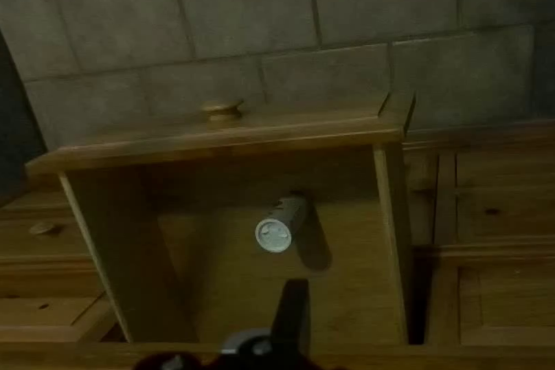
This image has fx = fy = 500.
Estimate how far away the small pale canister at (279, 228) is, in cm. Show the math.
Physical size: about 7.3 cm
Opposite edges: (263, 247), (305, 199)
Size in pixels = sqrt((305 - 263)^2 + (247 - 199)^2) = 64 px
Depth = focal length * physical size / size in pixels = 500 * 7.3 / 64 = 57.0 cm
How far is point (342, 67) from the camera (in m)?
1.116
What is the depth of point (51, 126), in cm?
132.0
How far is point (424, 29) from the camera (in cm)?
105.6
